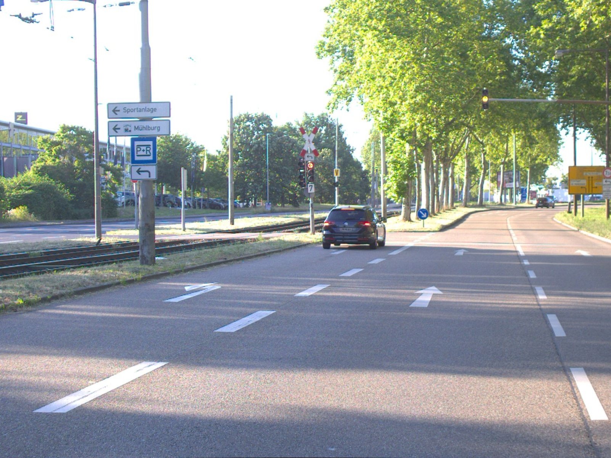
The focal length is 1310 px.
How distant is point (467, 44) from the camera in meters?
77.1

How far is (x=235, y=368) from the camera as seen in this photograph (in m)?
11.9

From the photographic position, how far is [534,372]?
11.9 m

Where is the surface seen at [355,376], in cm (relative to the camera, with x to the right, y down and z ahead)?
(44, 129, 1153)

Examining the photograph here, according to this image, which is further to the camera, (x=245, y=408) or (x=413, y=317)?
(x=413, y=317)

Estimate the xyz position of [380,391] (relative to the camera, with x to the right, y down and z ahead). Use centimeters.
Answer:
(60, 131, 1057)

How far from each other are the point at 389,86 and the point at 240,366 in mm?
63451

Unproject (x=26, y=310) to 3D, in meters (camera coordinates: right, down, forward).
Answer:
(-3.78, 1.10, 17.69)

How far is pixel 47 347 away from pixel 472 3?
69481mm

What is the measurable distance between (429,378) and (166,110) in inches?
697

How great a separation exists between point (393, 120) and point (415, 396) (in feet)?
230

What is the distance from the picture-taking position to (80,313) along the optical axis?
1732cm

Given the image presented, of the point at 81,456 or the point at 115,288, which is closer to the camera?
the point at 81,456

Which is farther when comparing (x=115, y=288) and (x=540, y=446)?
(x=115, y=288)

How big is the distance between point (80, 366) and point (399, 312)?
7.19m

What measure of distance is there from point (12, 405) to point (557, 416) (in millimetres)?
3987

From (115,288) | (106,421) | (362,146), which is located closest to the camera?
(106,421)

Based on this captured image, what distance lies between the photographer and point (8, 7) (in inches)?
1071

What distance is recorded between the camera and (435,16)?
73.9 meters

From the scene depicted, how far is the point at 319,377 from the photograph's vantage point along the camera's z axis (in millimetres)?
11385

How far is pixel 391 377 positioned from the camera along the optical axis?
11.4 metres

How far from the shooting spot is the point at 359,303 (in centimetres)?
1944

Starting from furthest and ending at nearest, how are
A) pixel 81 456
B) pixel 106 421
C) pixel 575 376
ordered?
1. pixel 575 376
2. pixel 106 421
3. pixel 81 456
